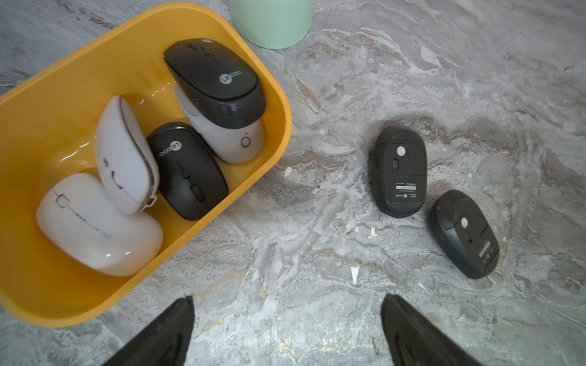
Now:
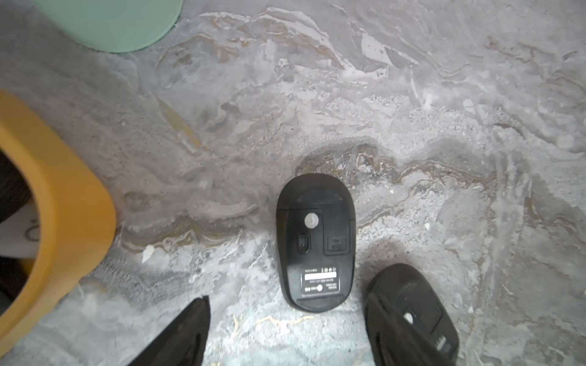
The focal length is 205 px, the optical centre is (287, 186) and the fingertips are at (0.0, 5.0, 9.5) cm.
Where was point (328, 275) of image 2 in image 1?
[411, 188]
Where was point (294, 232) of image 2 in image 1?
[390, 158]
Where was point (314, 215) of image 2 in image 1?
[402, 148]
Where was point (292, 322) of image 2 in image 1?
[378, 229]
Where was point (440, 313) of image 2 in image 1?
[485, 224]
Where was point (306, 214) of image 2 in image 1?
[398, 147]
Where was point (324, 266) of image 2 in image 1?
[408, 182]
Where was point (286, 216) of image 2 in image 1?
[385, 146]
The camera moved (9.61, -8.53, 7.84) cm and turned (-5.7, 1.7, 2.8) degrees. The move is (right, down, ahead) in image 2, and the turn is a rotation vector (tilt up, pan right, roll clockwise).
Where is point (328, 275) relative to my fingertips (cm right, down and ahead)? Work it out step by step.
In image 1: (411, 188)
Lens distortion: small
Without the rotation = (411, 188) rotated by (5.7, -1.7, -2.8) degrees = (403, 162)
Shift in y = 162 - 275 = -113 px
Pixels from centre = 162 - 186 = -24 px
Depth = (focal length * move down - pixels from centre * move ahead) / shift = (205 * (-8.53) - (-24) * 7.84) / (-113) = (-1748.65 - (-188.16)) / (-113) = -1560.49 / (-113) = 13.8 cm
Right of the camera ~ 2.7 cm
Down from the camera ~ 5.6 cm
From the fingertips = (right, down, depth) - fingertips = (2.7, 5.6, 13.8) - (0.0, 5.0, 9.5) = (2.7, 0.6, 4.3) cm
Is that point where the fingertips would close? no
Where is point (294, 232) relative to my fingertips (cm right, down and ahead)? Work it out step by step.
In image 1: (390, 158)
Lens distortion: small
Without the rotation = (390, 158) rotated by (5.7, -1.7, -2.8) degrees = (382, 133)
Shift in y = 133 - 232 = -99 px
Pixels from centre = 133 - 186 = -53 px
Depth = (focal length * move down - pixels from centre * move ahead) / shift = (205 * (-8.53) - (-53) * 7.84) / (-99) = (-1748.65 - (-415.52)) / (-99) = -1333.13 / (-99) = 13.5 cm
Right of the camera ~ 0.4 cm
Down from the camera ~ 2.8 cm
From the fingertips = (right, down, depth) - fingertips = (0.4, 2.8, 13.5) - (0.0, 5.0, 9.5) = (0.4, -2.2, 4.0) cm
Is that point where the fingertips would close? no
